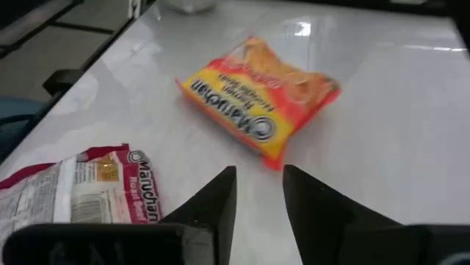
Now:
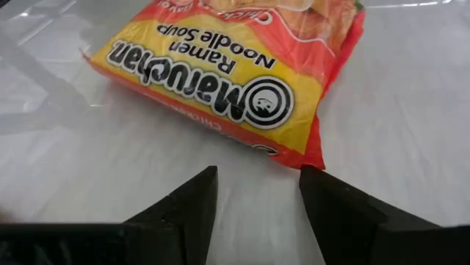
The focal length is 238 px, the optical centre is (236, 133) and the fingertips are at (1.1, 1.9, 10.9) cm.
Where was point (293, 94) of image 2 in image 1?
[277, 128]
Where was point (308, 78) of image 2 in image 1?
[287, 122]
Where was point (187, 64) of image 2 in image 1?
[229, 100]
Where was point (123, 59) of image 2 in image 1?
[197, 89]
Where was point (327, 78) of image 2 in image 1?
[298, 124]
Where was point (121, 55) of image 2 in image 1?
[197, 86]
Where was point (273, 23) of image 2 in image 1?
[279, 89]
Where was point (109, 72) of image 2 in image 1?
[189, 94]
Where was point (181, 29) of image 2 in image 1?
[230, 80]
